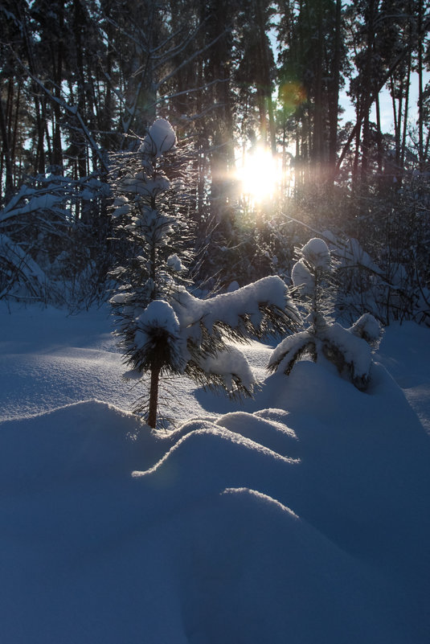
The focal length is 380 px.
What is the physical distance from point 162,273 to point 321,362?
1.20m

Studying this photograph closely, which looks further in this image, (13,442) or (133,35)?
(133,35)

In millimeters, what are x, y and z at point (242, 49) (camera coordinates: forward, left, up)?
(19812, -1413, 14092)

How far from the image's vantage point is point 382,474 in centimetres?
128

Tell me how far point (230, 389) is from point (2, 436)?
0.75 metres

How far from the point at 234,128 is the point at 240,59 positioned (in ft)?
11.1

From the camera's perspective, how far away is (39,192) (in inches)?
233

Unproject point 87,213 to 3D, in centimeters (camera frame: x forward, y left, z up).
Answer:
(706, 236, 200)

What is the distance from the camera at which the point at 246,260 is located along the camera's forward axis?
25.0ft

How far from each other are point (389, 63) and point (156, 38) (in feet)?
50.8

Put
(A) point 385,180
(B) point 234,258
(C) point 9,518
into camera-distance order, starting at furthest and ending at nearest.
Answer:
1. (A) point 385,180
2. (B) point 234,258
3. (C) point 9,518

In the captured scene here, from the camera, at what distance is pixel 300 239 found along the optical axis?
7.67 metres

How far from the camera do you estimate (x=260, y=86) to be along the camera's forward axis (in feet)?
46.8

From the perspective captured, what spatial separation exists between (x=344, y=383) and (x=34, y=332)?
2.71 metres

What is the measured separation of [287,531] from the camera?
849mm

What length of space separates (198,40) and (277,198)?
37.1ft

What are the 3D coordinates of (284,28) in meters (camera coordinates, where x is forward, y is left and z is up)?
(19.44, -3.51, 14.89)

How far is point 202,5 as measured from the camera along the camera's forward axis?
13992mm

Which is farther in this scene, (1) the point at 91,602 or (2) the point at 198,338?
(2) the point at 198,338

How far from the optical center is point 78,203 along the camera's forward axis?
704cm

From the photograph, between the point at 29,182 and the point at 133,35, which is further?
the point at 133,35

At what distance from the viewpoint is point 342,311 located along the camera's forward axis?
4.80m

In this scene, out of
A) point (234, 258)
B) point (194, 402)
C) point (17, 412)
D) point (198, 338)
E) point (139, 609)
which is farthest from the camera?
point (234, 258)
